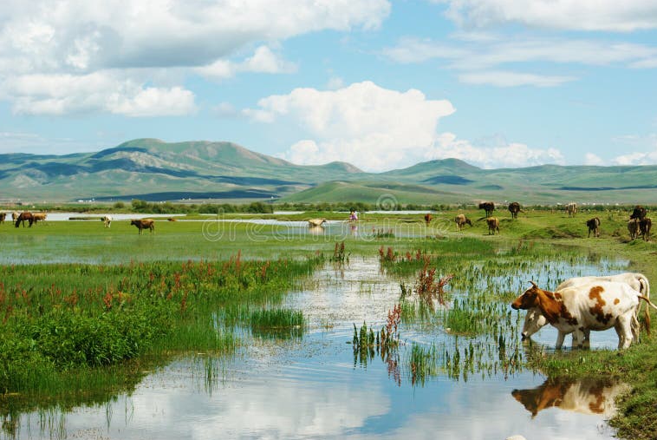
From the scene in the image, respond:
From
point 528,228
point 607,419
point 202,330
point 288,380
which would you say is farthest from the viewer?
point 528,228

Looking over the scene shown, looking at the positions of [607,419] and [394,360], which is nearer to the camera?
[607,419]

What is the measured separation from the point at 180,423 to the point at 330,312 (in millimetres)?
11515

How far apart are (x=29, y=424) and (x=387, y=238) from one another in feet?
171

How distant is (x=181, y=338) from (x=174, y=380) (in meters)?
3.32

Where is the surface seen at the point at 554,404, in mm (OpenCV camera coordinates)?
(4286, 3504, 13432)

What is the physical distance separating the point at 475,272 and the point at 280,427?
78.2ft

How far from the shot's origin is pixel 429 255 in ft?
145

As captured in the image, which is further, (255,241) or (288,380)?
(255,241)

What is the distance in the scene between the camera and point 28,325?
666 inches

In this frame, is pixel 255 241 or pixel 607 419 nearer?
pixel 607 419

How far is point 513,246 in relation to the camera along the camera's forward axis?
5398 centimetres

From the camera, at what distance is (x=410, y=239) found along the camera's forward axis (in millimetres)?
62432

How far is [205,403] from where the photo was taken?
1383cm

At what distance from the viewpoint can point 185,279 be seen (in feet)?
93.2

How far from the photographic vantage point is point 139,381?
1534 centimetres

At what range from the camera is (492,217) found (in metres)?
74.1

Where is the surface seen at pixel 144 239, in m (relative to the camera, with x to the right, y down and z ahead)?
(-15.55, 1.61, 59.92)

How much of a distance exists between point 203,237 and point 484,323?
44234 millimetres

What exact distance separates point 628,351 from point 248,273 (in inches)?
705

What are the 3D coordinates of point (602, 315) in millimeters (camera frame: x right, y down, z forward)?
(6456, 2244, 16641)

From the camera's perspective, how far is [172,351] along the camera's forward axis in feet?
59.7

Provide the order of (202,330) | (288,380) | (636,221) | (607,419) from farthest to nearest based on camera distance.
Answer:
(636,221), (202,330), (288,380), (607,419)
